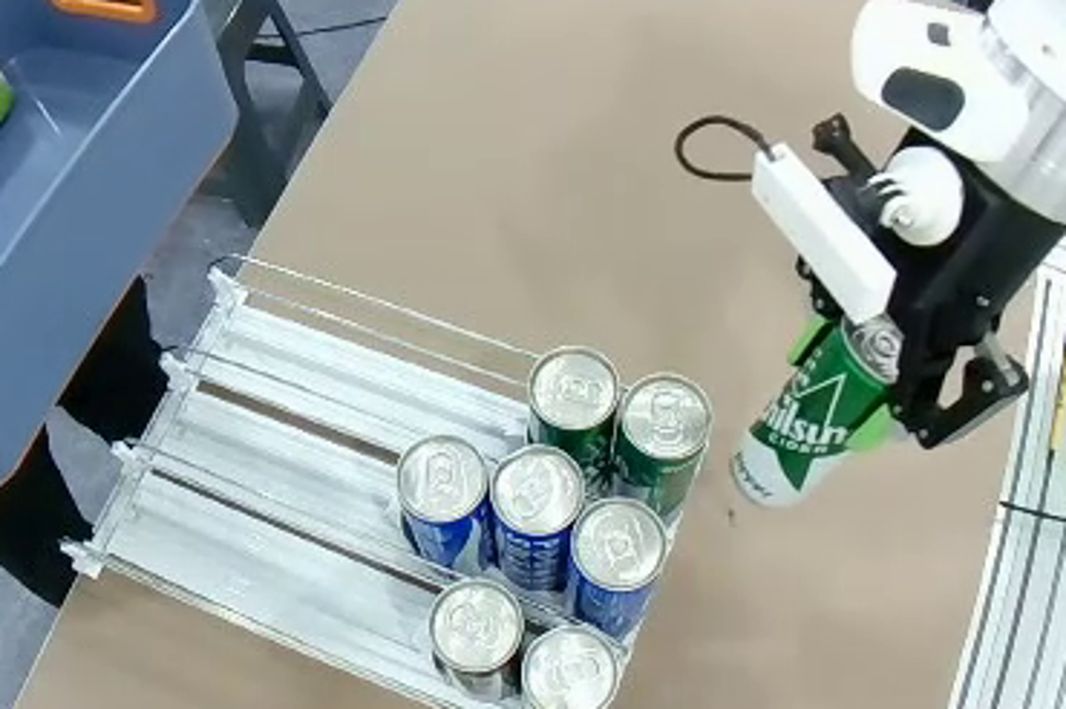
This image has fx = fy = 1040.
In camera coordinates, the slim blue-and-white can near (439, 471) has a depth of 56.8 cm.
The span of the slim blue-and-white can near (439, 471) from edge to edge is 4.7 cm.
